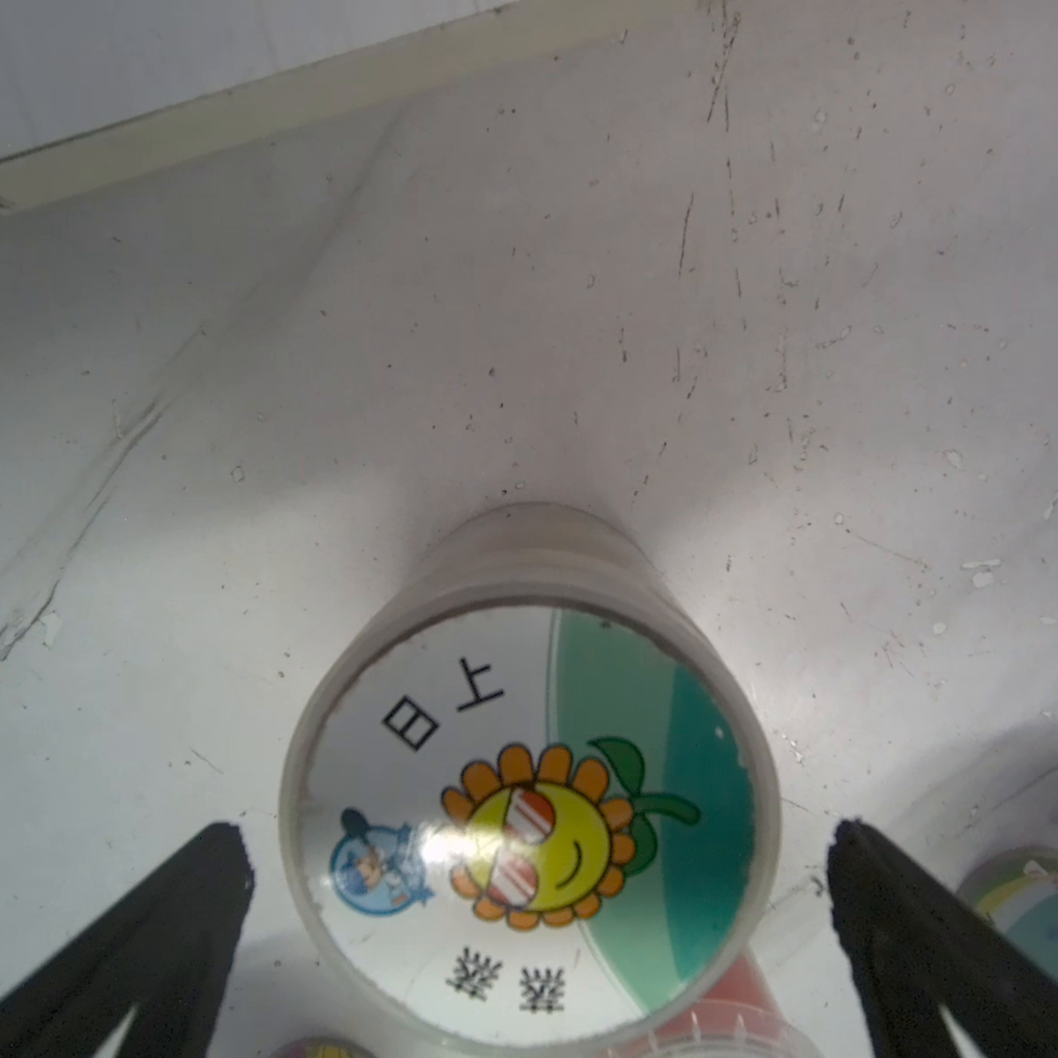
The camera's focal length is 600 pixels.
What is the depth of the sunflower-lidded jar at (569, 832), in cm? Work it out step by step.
Actual span ≈ 8.2 cm
Edges: (354, 640), (723, 970)
Apparent span = √((723 − 354)² + (970 − 640)²) = 495 px
Distance = focal length × actual span / apparent span = 600 × 8.2 / 495 = 9.9 cm
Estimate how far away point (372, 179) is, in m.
0.16
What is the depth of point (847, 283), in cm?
16.7
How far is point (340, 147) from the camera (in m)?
0.16
